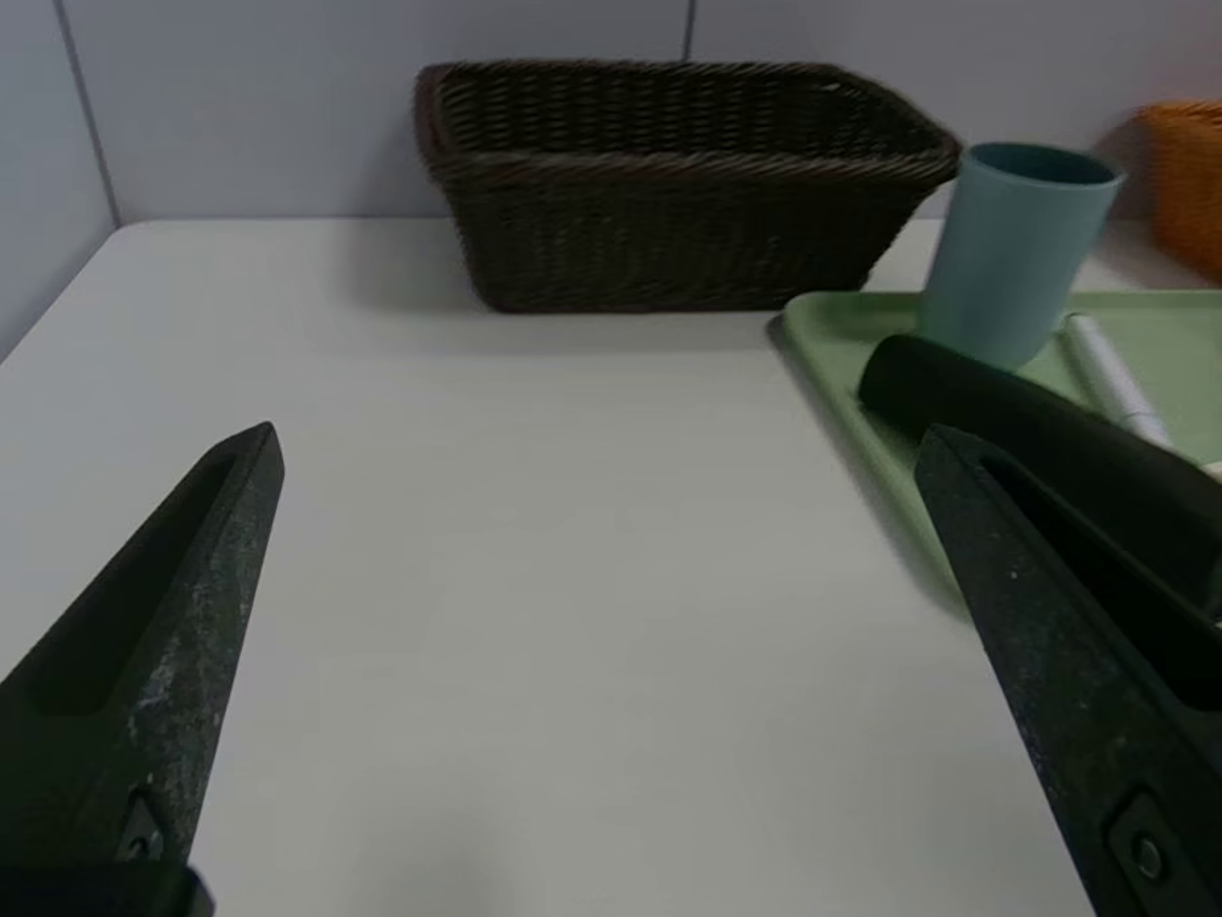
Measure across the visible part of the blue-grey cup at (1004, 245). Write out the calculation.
Actual size ≈ 6.5 cm
Opposite edges: (946, 220), (1075, 275)
Apparent size = √((1075 − 946)² + (275 − 220)²) = 140 px
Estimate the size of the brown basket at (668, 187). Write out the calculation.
Actual size ≈ 25.6 cm
Opposite edges: (439, 186), (936, 186)
Apparent size = 936 − 439 = 497 px
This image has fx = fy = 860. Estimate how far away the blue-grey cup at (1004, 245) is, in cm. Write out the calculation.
Distance = focal length × actual size / apparent size = 860 × 6.5 / 140 = 39.9 cm
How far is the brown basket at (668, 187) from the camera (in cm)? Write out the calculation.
Distance = focal length × actual size / apparent size = 860 × 25.6 / 497 = 44.3 cm
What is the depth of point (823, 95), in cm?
57.2
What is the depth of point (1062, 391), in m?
0.44
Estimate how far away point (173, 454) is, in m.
0.39
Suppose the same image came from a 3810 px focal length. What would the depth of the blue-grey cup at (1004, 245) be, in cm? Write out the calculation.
Distance = focal length × actual size / apparent size = 3810 × 6.5 / 140 = 176.9 cm
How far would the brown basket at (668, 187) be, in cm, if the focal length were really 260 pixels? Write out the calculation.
Distance = focal length × actual size / apparent size = 260 × 25.6 / 497 = 13.4 cm
